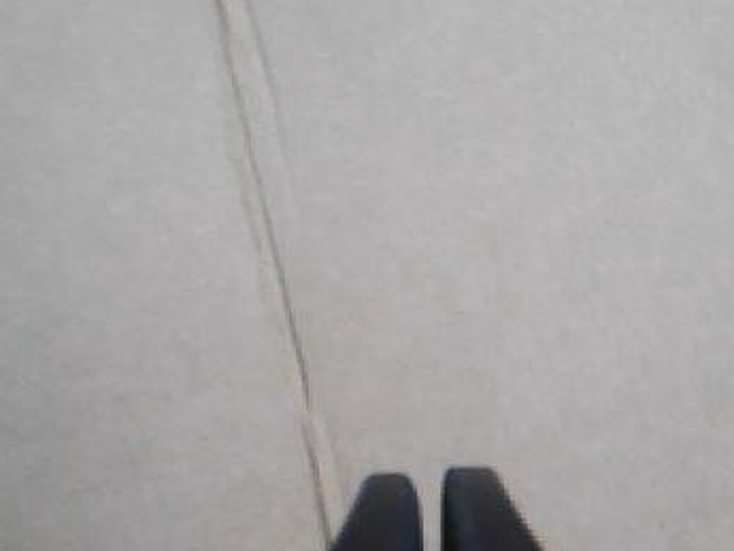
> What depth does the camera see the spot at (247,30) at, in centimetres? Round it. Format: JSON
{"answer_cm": 27}
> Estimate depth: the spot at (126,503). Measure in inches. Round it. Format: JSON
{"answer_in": 10}
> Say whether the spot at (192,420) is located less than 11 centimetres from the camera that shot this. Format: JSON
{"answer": false}
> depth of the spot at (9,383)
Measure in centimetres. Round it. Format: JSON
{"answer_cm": 25}
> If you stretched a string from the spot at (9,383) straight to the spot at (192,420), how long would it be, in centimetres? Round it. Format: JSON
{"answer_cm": 4}
